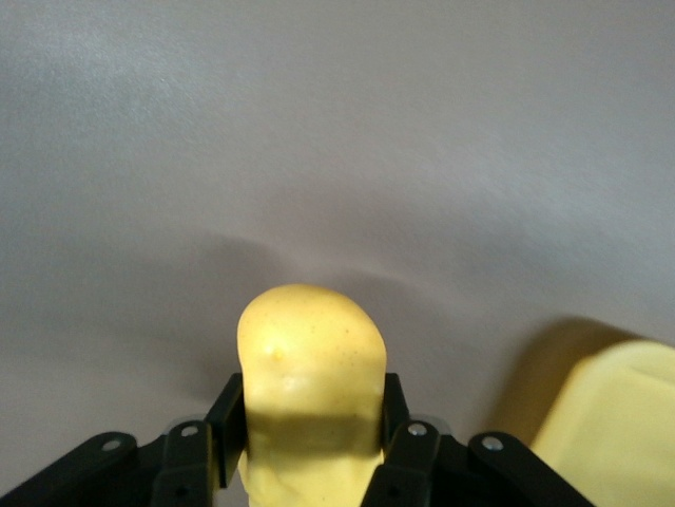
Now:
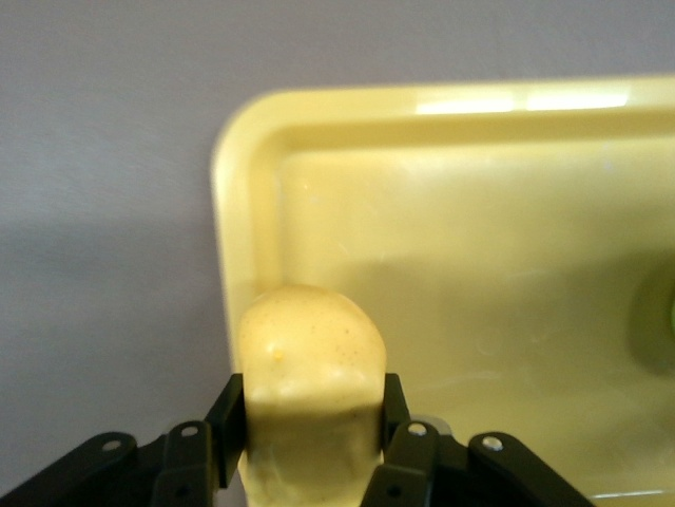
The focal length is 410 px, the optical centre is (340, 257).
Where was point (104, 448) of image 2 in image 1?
on the gripper
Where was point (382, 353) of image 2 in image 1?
moved
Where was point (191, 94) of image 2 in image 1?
[550, 275]
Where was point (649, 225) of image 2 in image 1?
out of view
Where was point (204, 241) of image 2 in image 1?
[488, 390]
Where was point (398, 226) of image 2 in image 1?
[642, 436]
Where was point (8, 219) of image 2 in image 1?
hidden
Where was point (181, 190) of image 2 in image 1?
[495, 345]
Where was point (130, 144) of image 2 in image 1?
[477, 293]
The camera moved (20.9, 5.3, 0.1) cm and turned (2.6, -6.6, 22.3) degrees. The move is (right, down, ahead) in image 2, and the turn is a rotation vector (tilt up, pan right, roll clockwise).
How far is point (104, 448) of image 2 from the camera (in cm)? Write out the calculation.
Match in image 1: it moves with the camera, so can't triangulate
Depth ≈ 10.5 cm
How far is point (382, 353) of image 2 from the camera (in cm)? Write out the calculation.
Match in image 1: it moved, so can't triangulate
Depth ≈ 15.3 cm
